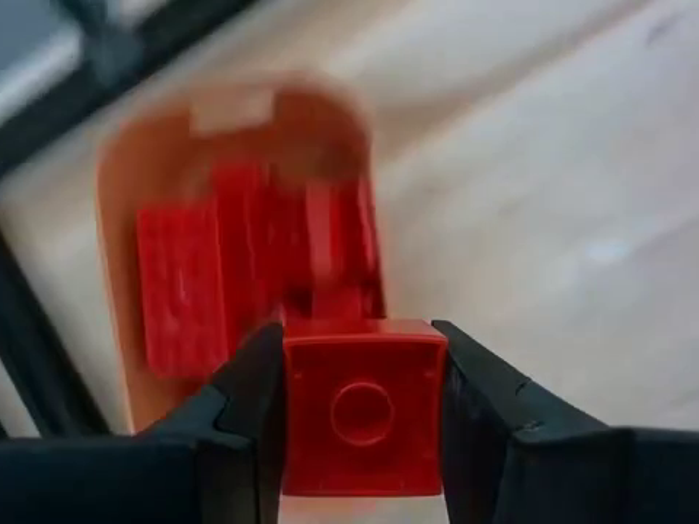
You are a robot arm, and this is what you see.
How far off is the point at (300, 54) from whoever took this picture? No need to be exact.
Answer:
22 centimetres.
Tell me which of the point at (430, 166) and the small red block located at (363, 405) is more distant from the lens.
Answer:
It would be the point at (430, 166).
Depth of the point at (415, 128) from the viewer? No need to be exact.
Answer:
About 22 centimetres.
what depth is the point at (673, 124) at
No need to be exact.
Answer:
It's roughly 22 centimetres from the lens.
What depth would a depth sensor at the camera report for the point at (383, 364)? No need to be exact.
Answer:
Roughly 8 centimetres.
